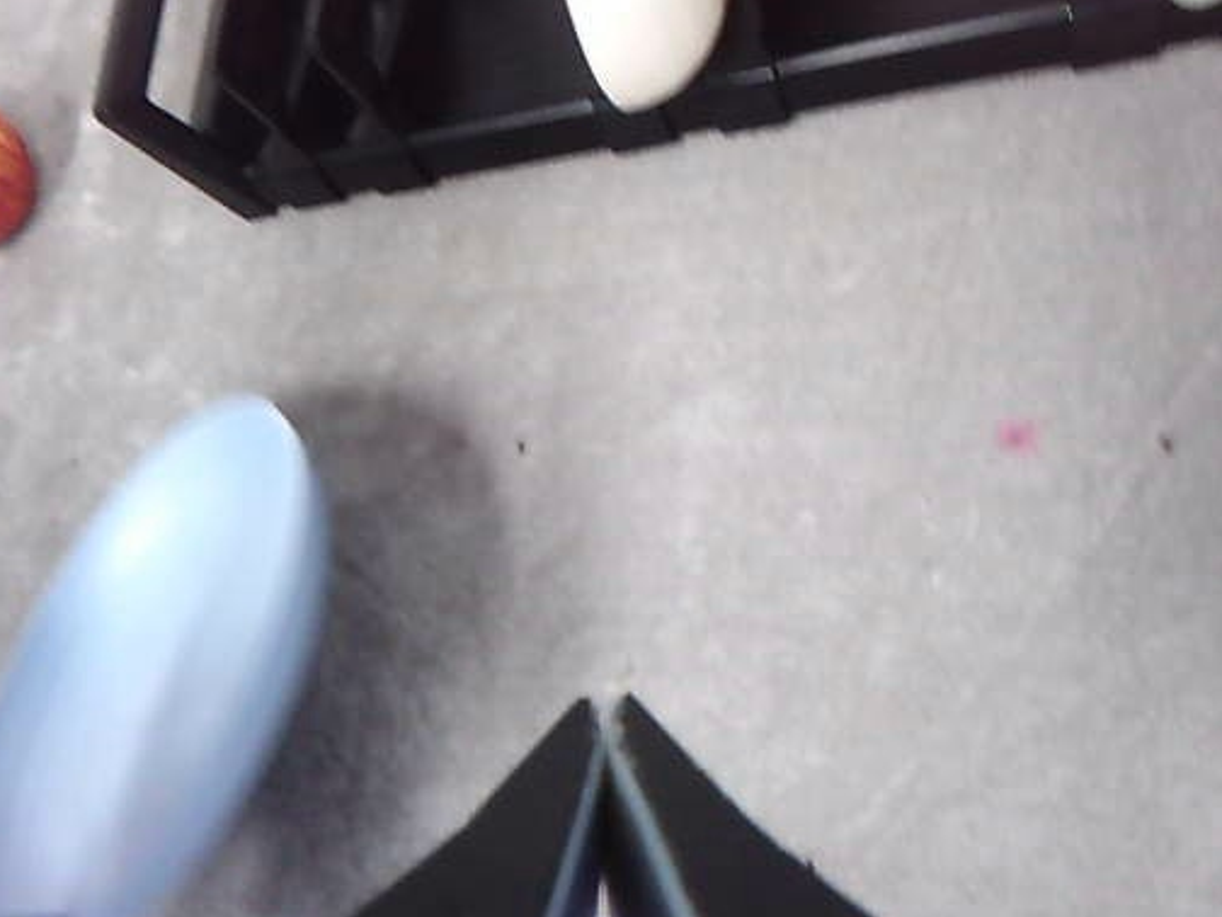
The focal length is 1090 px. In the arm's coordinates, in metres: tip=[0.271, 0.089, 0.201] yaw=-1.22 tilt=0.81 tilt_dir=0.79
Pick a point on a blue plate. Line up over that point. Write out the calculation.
Blue plate: at (168, 644)
Going straight down, the gripper lands at: (886, 828)
Offset right in the picture: about -0.225 m
Offset up in the picture: about 0.060 m
Picture right, in the arm's axes = (cos(yaw), sin(yaw)) = (cos(-1.22), sin(-1.22)) = (0.344, -0.939)
Picture up, in the arm's axes = (-sin(yaw), cos(yaw)) = (0.939, 0.344)
Move = offset right * picture right + offset up * picture up = -0.225 * (0.344, -0.939) + 0.060 * (0.939, 0.344) = (-0.021, 0.232) m
Target = tip + move = (0.271, 0.089) + (-0.021, 0.232) = (0.250, 0.321) m
Distance to move = sqrt((-0.021)^2 + 0.232^2) = 0.233 m
Lined up before the move (within 0.02 m)? 0.233 >= 0.02, so no
